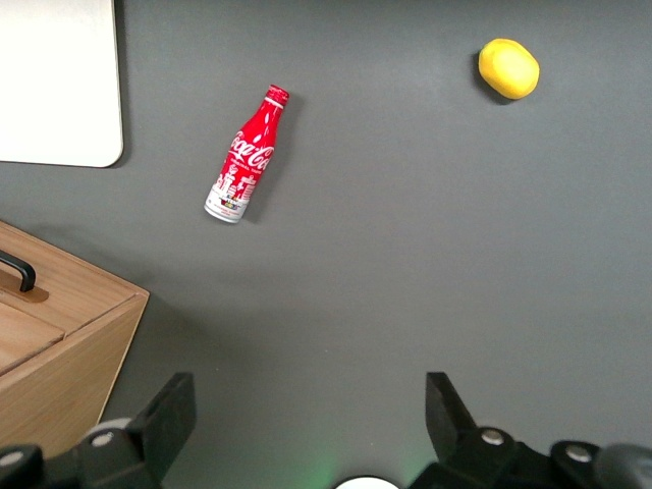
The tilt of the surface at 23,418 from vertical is 0 deg.
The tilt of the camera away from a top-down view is 13 deg.
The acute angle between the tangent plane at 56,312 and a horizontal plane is 89 deg.
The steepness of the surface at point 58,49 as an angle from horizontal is 1 deg.
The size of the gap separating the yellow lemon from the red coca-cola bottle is 23.8 centimetres.
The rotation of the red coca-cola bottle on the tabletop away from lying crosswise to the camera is 62 deg.
